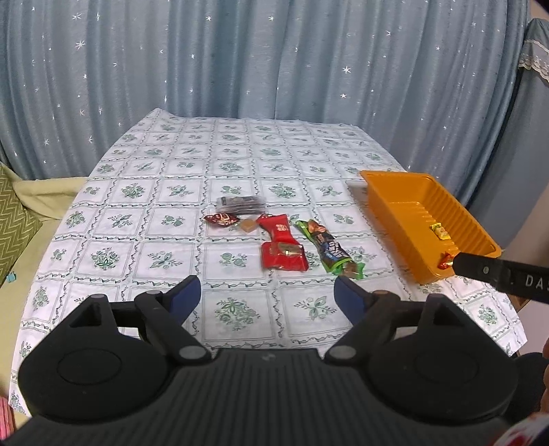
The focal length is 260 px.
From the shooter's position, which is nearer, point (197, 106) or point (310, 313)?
point (310, 313)

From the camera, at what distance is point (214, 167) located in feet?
1.808

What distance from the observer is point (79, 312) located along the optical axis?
72mm

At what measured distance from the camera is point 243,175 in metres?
0.539

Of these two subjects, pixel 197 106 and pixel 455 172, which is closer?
pixel 197 106

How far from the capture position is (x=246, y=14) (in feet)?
2.110

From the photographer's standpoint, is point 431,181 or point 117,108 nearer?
point 431,181

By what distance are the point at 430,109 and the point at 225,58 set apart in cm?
85.9

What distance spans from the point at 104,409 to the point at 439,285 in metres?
0.457

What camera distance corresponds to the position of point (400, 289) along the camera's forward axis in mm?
342

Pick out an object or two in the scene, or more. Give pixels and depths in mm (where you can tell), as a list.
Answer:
- dark clear packet (242,203)
- tan caramel (247,225): 414 mm
- small red-brown candy (221,219): 407 mm
- blue starred curtain (240,61): 766 mm
- red candy (446,260): 374 mm
- green zigzag cushion (13,219)

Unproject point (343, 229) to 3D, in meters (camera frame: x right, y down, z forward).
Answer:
(0.134, 0.022, 0.441)

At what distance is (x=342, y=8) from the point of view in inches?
25.66

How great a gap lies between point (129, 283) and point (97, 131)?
0.790m

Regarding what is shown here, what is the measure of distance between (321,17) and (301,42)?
0.138 metres

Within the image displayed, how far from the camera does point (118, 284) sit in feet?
0.997

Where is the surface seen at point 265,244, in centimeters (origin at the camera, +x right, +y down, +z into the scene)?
(-0.3, 4.0, 37.3)

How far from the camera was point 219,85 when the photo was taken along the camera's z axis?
0.833 metres
